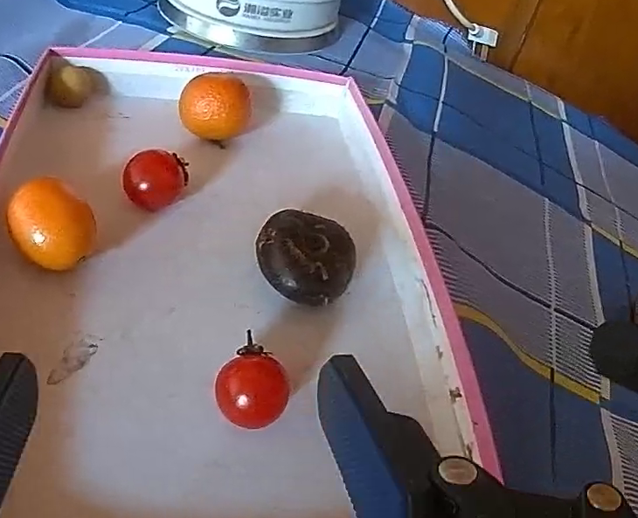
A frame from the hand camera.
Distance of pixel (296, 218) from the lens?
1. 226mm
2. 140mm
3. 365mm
1
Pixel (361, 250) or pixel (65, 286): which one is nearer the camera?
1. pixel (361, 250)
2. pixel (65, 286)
2
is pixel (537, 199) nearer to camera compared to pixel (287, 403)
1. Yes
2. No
2
